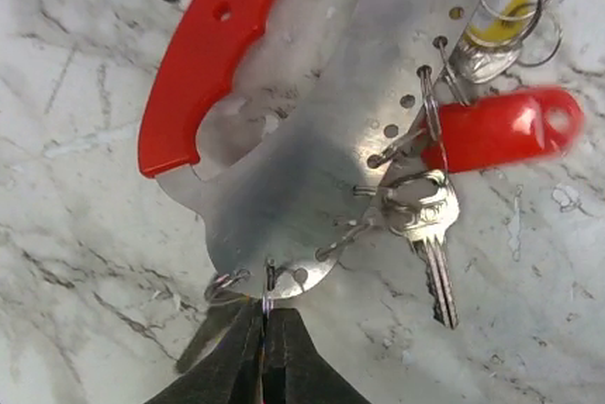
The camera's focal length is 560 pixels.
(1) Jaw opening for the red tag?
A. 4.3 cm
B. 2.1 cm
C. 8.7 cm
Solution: B
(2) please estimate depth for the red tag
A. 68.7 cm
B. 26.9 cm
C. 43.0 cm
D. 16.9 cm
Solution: D
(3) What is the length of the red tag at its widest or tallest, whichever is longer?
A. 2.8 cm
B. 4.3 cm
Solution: B
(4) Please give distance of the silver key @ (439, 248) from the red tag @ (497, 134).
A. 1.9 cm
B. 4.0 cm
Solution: B
